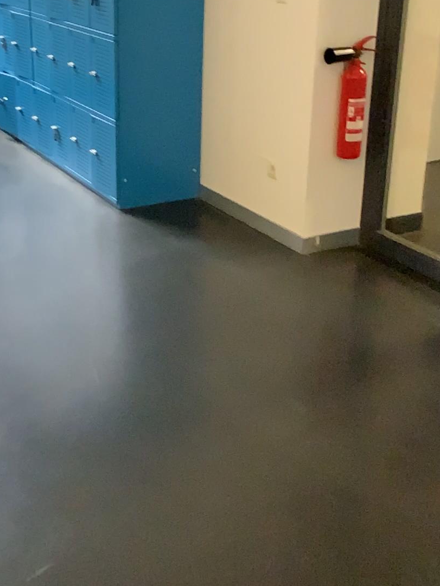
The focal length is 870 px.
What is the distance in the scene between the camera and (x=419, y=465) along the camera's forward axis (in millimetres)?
2505

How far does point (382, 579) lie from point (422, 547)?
0.16 m

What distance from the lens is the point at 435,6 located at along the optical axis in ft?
13.0

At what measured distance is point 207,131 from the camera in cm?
446

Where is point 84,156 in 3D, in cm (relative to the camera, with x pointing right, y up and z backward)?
(-72, 73, -459)

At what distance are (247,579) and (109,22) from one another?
9.36 feet

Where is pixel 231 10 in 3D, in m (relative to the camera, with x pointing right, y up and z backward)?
(0.06, 1.34, -4.04)

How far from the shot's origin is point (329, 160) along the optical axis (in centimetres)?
389

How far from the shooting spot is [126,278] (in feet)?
11.8

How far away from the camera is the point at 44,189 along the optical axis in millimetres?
4691

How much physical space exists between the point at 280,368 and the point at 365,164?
139 centimetres

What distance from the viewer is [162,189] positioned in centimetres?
456

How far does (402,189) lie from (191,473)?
7.44ft

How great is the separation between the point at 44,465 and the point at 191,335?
0.89m

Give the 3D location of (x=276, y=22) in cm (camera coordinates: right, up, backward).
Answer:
(25, 119, -374)

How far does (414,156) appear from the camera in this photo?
4204 mm

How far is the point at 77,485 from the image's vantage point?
2.36 m
